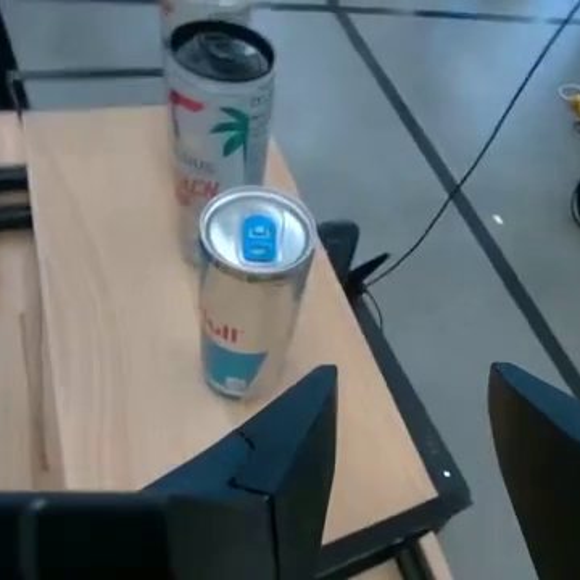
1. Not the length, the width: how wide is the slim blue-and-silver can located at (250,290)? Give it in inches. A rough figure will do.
2 inches wide.
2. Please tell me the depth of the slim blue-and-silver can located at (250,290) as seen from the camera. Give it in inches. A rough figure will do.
Its depth is about 9 inches.
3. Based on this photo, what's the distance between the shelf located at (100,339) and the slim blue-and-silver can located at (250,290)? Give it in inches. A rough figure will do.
I'd say 6 inches.
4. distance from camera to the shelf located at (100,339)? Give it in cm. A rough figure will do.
I'd say 33 centimeters.
